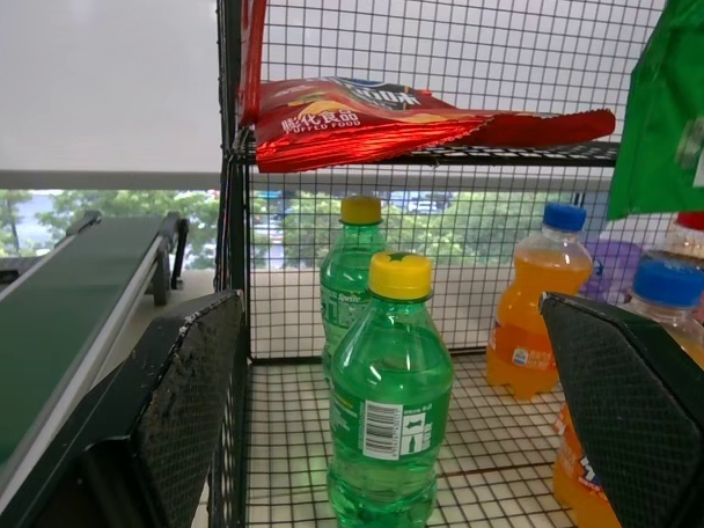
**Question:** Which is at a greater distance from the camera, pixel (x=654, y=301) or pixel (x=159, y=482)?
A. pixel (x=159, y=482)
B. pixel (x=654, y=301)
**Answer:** B

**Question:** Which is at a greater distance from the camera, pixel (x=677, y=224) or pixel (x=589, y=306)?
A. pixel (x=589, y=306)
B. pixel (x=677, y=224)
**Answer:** B

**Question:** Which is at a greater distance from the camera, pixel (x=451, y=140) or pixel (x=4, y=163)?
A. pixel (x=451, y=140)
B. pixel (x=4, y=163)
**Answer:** B

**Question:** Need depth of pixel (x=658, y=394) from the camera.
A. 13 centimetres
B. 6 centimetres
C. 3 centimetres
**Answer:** B

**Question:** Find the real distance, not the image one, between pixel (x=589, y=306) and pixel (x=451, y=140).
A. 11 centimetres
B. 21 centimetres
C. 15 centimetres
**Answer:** A

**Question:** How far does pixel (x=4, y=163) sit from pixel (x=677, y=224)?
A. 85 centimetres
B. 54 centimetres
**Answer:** A

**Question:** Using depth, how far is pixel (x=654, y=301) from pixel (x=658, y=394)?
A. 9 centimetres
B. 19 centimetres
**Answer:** B

